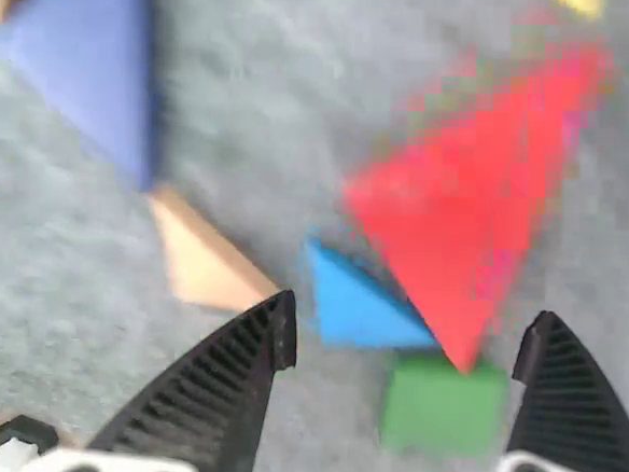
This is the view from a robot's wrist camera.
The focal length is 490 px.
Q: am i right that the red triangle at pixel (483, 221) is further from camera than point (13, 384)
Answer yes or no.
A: No.
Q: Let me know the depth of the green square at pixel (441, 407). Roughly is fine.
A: 160 mm.
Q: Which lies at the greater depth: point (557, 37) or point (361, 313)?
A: Point (361, 313).
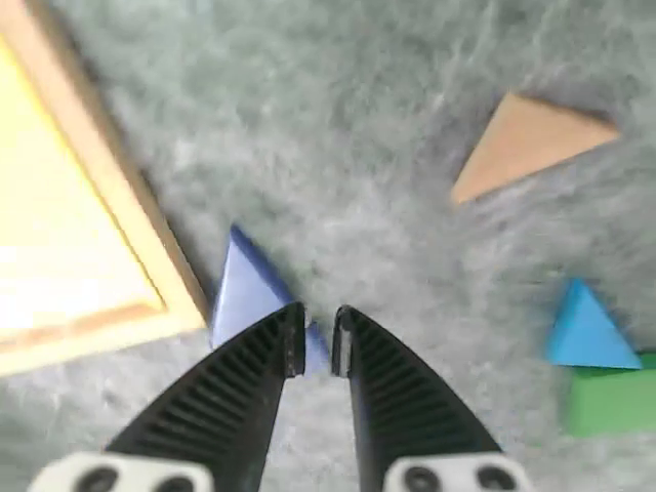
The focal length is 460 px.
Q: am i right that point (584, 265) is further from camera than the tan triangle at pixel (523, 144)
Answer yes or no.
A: Yes.
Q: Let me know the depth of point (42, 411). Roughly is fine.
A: 206 mm.
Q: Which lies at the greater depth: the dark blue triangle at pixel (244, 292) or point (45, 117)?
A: The dark blue triangle at pixel (244, 292).
